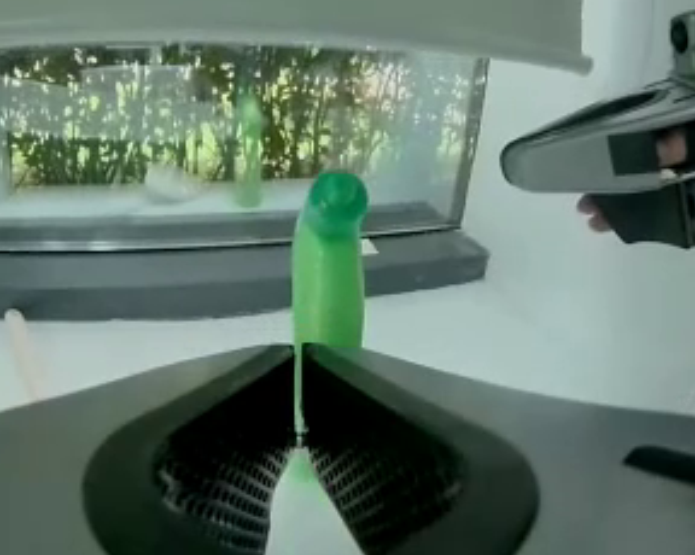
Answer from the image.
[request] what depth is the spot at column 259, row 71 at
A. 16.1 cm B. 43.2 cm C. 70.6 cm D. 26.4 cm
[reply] B. 43.2 cm
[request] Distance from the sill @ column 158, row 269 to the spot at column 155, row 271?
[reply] 0.5 cm
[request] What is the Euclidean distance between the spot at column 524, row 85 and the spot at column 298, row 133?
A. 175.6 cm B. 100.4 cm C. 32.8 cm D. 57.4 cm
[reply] C. 32.8 cm
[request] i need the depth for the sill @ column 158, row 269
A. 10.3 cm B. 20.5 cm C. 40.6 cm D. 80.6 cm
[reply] C. 40.6 cm
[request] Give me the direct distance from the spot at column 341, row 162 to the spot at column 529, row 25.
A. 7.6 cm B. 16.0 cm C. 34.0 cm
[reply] C. 34.0 cm
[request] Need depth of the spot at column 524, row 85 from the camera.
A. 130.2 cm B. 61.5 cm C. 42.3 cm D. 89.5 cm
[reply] C. 42.3 cm
